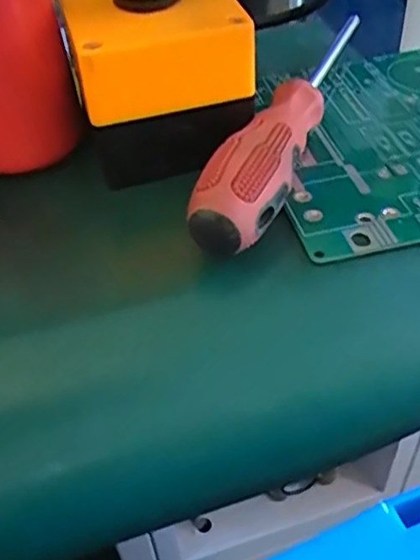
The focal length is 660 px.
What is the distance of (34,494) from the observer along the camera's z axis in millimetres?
239

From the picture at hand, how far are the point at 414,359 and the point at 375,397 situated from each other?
0.02 meters

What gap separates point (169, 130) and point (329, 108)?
0.09 m

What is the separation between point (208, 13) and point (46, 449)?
0.18m

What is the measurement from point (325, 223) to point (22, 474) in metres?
0.15

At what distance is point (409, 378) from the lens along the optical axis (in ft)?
0.86

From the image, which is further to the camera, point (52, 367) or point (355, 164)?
point (355, 164)

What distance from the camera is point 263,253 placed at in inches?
10.16

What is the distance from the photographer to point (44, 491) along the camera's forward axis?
24.0cm

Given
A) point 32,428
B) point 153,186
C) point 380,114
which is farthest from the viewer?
point 380,114

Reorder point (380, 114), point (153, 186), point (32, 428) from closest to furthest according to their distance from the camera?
point (32, 428) → point (153, 186) → point (380, 114)

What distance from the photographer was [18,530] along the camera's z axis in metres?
0.24

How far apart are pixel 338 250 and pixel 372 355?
0.04m

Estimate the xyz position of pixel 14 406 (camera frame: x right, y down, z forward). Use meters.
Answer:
(-0.073, 0.047, 0.246)

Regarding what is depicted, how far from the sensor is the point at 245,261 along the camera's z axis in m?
0.26

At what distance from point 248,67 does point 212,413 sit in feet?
0.47

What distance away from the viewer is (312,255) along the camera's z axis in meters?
0.26

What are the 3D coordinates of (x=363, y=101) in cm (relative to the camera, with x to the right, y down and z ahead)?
(7.7, -9.0, 33.5)

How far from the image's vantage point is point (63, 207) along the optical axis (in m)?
0.30

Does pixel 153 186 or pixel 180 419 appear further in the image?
pixel 153 186

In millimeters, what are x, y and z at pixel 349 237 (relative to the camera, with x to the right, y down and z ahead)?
(56, -17, 264)

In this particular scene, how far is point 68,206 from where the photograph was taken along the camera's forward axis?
0.30 meters
